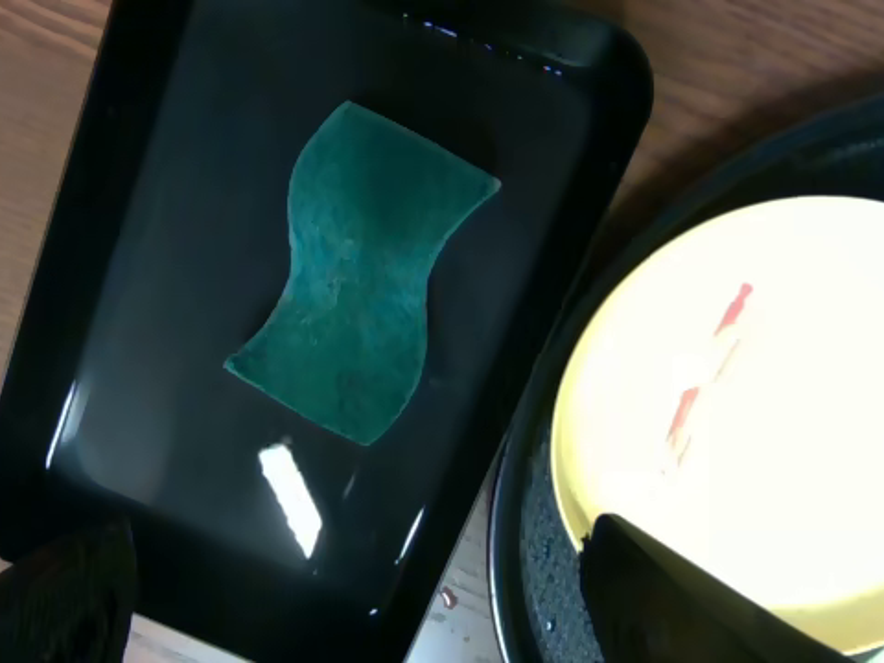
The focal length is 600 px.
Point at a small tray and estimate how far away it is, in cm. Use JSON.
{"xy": [864, 153], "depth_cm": 23.0}
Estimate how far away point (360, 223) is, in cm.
22.6
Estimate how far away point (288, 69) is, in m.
0.247
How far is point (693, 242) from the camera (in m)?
0.230
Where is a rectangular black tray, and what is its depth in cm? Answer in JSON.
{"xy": [131, 431], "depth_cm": 27.4}
